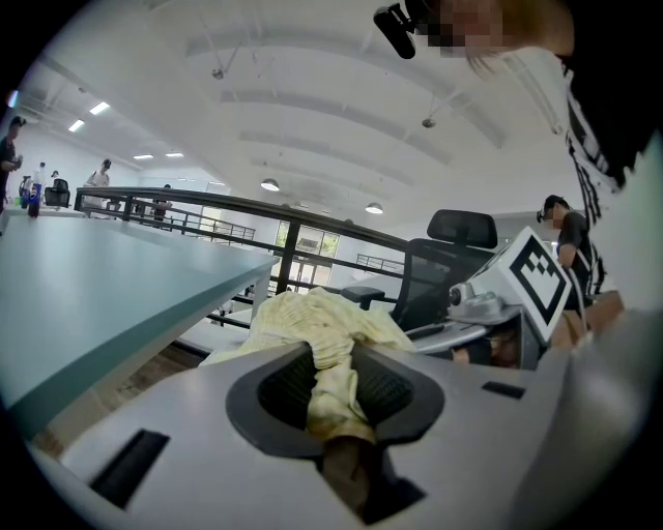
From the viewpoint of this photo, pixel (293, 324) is 0.4 feet away.
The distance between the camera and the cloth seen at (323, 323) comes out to 0.4 feet.
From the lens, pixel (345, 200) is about 20.5 feet away.
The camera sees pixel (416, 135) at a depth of 8.1 feet.
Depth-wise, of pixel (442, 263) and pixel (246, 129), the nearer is pixel (442, 263).
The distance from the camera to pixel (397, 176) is 13.4 feet.
